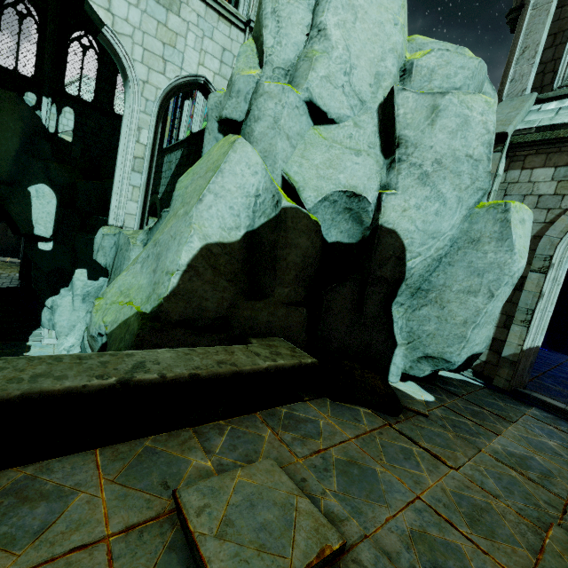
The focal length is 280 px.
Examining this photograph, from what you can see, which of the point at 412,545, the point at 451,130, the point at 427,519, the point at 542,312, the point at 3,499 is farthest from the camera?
the point at 542,312

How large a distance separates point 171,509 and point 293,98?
18.9 ft

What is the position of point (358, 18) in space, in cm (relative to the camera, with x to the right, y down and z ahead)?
(140, -498, 532)

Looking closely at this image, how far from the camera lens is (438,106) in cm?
485

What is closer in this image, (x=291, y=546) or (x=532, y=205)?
(x=291, y=546)

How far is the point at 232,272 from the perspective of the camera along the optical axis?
483cm

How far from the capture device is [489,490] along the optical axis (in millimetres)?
3389

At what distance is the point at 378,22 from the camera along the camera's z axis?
18.0 feet

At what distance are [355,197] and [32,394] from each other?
5.15 meters

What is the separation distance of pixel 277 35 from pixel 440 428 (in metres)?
7.36

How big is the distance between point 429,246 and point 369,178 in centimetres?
168

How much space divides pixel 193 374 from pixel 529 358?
7.80 metres

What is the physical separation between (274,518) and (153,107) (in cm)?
993

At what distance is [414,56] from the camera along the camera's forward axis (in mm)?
5738

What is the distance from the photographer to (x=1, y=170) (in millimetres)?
15570

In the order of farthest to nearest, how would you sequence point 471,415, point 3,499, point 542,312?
1. point 542,312
2. point 471,415
3. point 3,499

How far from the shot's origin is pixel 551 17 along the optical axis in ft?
24.5

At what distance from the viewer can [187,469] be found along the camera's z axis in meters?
2.71

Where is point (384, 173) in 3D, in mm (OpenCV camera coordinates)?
(1865, -2046, 5258)

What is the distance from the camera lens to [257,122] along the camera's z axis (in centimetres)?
493

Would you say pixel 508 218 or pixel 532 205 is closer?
pixel 508 218

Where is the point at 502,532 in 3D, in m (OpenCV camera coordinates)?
(2.18, 2.47, 2.83)

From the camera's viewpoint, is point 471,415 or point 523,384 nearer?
point 471,415
